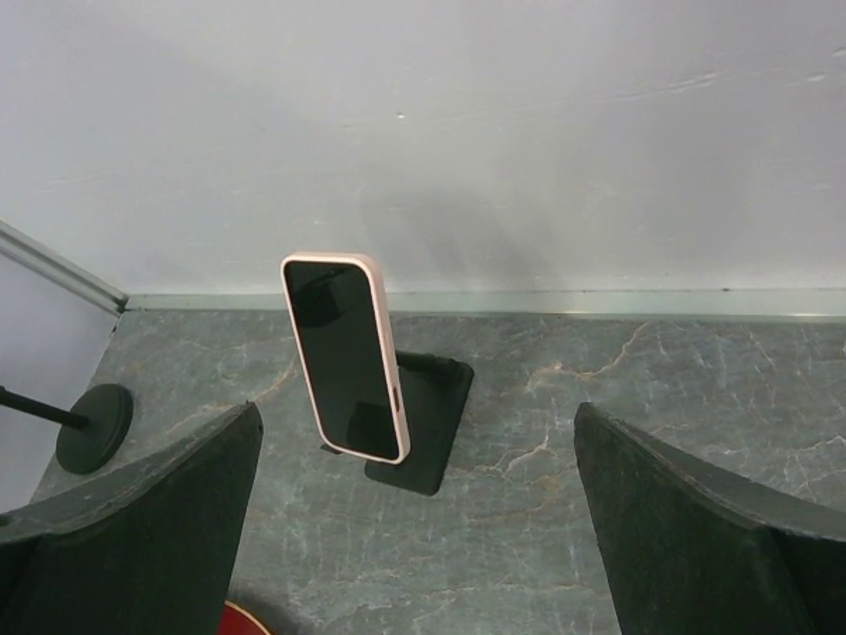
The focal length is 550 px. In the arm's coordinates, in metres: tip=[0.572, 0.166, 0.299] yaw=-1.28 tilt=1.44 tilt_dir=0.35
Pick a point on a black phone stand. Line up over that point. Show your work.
Black phone stand: at (434, 381)
Spot straight below the gripper: (596, 575)
Error right in the picture ≈ -0.108 m
Error up in the picture ≈ 0.165 m
Picture right, in the arm's axes = (cos(yaw), sin(yaw)) = (cos(-1.28), sin(-1.28)) = (0.287, -0.958)
Picture up, in the arm's axes = (-sin(yaw), cos(yaw)) = (0.958, 0.287)
Move = error right * picture right + error up * picture up = -0.108 * (0.287, -0.958) + 0.165 * (0.958, 0.287) = (0.127, 0.151) m
Target = tip + move = (0.572, 0.166) + (0.127, 0.151) = (0.699, 0.317) m
Length of the move = sqrt(0.127^2 + 0.151^2) = 0.197 m
Lined up before moving (within 0.02 m)? 0.197 >= 0.02, so no
